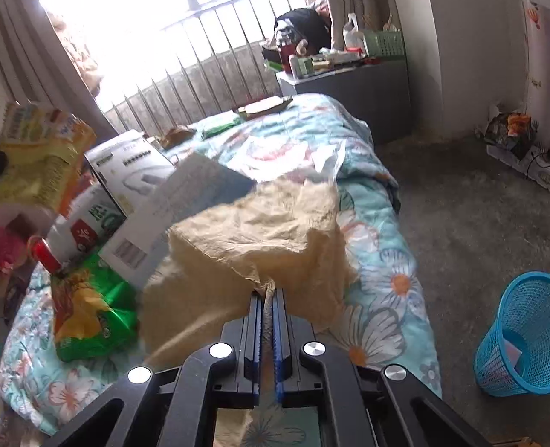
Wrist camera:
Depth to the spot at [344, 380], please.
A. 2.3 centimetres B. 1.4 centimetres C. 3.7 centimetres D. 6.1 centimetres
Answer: D. 6.1 centimetres
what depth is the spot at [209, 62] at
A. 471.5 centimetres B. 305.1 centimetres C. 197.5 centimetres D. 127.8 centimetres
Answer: C. 197.5 centimetres
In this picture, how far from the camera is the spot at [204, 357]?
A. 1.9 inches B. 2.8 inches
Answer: B. 2.8 inches
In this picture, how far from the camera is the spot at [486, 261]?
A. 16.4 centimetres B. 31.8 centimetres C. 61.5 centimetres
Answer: C. 61.5 centimetres
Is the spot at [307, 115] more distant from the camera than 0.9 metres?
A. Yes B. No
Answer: B. No
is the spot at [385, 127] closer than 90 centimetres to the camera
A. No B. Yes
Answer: A. No
